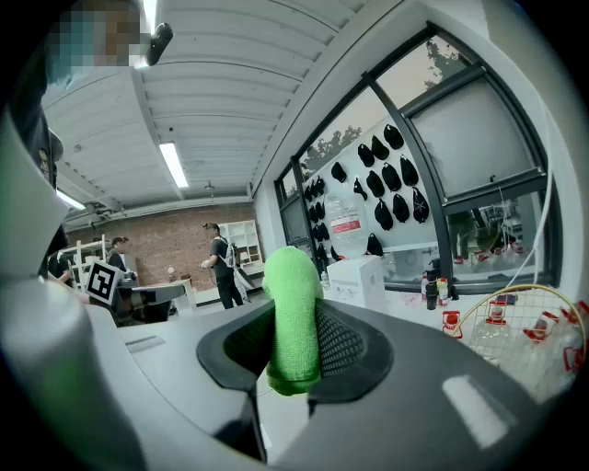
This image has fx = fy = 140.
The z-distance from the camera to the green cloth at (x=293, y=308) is 8.7 cm.
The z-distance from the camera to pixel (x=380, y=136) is 105.0 cm.
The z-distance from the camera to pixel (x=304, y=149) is 215.0 cm.
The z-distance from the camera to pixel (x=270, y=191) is 316.3 cm.
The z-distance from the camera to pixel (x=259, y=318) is 7.6 cm.
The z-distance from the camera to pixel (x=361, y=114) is 117.1 cm.
